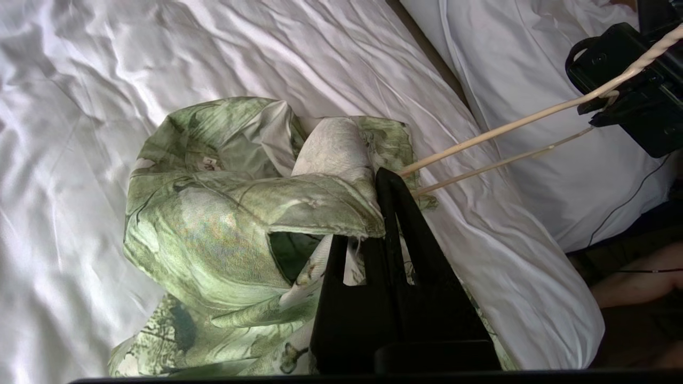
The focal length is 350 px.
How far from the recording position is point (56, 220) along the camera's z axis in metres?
0.30

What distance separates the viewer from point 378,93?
57.1cm

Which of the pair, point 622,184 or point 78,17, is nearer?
point 78,17

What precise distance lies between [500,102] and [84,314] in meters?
1.12

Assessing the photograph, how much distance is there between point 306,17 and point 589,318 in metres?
0.69

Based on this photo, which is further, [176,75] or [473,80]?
[473,80]

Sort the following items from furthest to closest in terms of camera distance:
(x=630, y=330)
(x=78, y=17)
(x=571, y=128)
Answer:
1. (x=630, y=330)
2. (x=571, y=128)
3. (x=78, y=17)

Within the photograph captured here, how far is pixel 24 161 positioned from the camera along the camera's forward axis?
0.30 meters

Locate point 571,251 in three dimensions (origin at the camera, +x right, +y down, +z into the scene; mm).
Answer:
(798, 191, 1173)

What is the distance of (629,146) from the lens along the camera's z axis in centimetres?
98.6

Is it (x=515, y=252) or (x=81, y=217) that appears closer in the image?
(x=81, y=217)

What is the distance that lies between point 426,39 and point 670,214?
94.6cm

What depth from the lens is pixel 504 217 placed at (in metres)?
0.58

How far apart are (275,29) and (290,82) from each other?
0.331 ft

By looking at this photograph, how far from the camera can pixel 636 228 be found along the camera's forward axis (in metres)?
1.09

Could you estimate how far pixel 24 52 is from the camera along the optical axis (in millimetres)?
348

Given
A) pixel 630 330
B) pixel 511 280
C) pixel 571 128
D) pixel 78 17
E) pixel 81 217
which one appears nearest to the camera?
pixel 81 217

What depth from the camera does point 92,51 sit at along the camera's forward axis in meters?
0.38

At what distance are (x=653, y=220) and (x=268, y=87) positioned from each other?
1.26 metres

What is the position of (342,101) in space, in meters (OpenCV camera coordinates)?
(0.004, -0.143, 0.524)

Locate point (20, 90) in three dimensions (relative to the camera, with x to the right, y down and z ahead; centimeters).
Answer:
(-30.5, -10.1, 33.1)

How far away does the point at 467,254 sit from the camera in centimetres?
50.4

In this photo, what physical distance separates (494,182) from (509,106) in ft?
1.82
